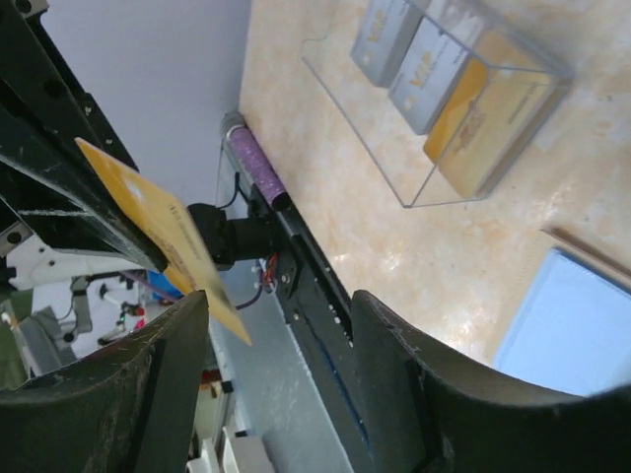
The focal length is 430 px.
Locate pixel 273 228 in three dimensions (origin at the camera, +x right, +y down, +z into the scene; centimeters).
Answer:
(-6.2, -1.2, 61.7)

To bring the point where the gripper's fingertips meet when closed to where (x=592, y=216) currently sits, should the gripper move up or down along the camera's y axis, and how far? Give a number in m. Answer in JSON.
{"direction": "up", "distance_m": 0.032}

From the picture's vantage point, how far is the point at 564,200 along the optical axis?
0.795 ft

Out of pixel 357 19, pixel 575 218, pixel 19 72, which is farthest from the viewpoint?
pixel 357 19

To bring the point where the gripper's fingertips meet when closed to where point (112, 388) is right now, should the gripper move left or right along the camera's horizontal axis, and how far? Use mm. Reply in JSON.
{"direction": "left", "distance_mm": 20}

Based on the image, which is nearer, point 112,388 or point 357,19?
point 112,388

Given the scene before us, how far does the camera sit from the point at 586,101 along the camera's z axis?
0.746 ft

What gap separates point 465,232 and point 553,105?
10.1 centimetres

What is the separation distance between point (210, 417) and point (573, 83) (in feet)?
3.531

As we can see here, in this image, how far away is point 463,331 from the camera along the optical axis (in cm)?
31.9

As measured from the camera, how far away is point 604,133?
22.1 centimetres

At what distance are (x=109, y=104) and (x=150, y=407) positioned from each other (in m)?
0.772

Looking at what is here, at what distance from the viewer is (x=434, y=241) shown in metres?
0.339

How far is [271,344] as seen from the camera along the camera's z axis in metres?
0.682

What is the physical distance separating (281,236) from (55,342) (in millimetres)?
665

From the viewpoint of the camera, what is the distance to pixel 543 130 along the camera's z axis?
9.83 inches

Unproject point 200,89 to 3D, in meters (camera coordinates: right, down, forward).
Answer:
(-0.213, -0.272, 0.776)

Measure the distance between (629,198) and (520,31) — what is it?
0.378ft

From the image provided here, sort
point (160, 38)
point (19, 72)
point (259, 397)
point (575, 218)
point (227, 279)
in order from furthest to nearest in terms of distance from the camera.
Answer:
point (227, 279) > point (259, 397) > point (160, 38) > point (575, 218) > point (19, 72)

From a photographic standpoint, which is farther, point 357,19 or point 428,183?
point 357,19

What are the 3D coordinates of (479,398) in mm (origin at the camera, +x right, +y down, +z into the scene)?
(23, 22, 60)

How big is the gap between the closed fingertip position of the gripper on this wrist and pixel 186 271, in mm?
41

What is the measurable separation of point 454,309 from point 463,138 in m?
0.127

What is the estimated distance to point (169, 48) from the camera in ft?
2.320

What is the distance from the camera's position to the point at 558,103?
0.783 feet

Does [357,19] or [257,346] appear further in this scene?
[257,346]

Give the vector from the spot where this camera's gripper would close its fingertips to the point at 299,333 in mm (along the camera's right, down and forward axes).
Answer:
(-10, 110, 429)
